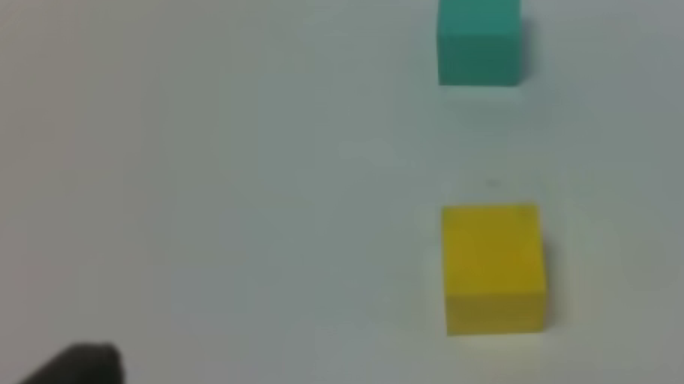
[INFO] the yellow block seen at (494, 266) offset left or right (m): right 0.030
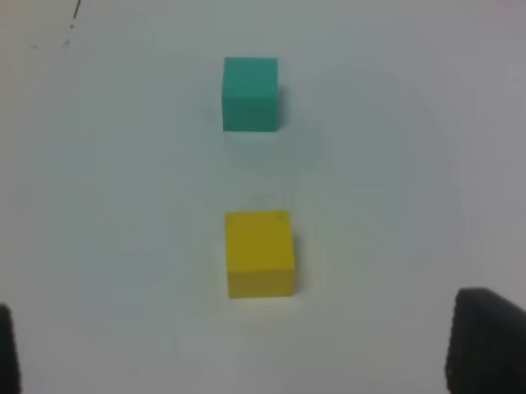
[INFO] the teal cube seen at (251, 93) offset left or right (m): right 0.031
